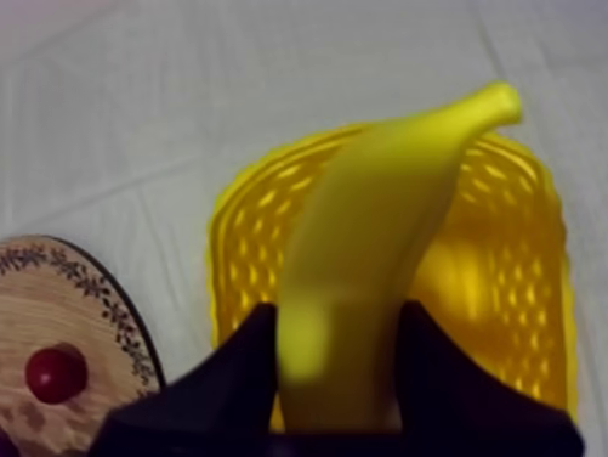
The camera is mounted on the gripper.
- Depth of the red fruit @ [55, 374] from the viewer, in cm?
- 33.0 centimeters
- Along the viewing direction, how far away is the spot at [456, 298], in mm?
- 314 millimeters
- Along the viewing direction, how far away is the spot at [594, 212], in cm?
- 30.6 centimeters
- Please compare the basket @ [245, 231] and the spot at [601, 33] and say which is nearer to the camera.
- the basket @ [245, 231]
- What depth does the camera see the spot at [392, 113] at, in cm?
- 35.0 centimeters
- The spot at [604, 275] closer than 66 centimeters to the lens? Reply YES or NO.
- YES
